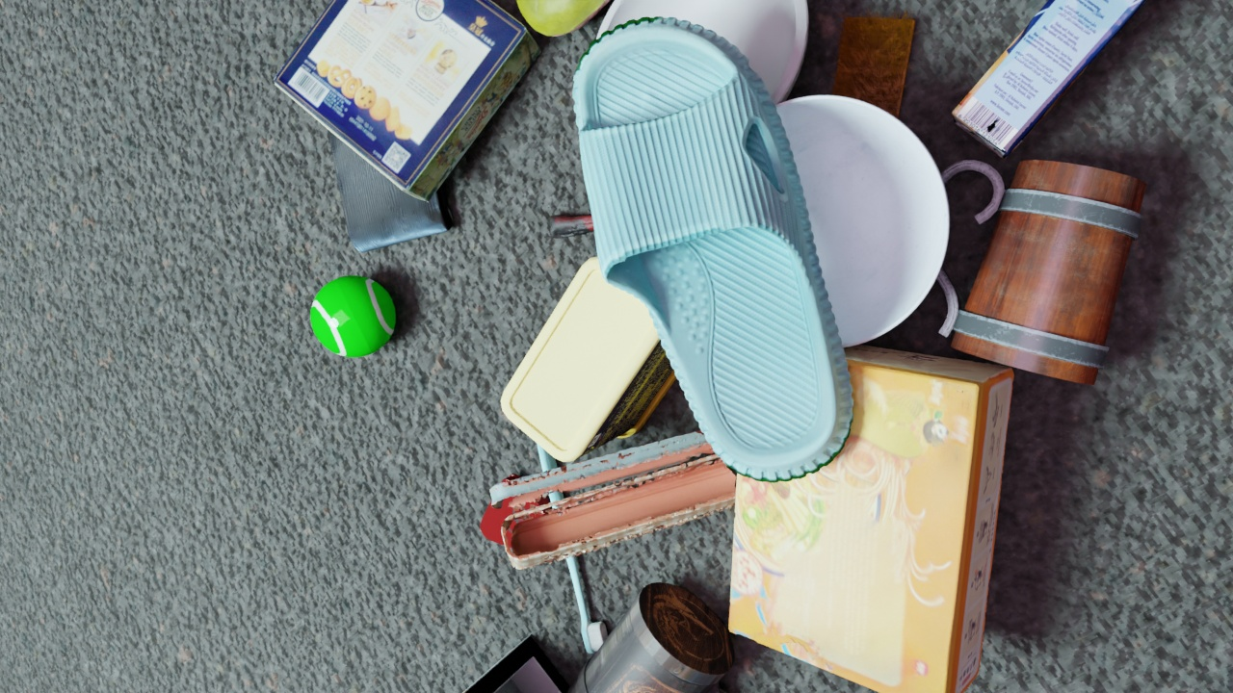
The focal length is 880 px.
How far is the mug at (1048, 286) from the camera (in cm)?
50.9
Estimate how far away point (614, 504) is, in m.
0.565
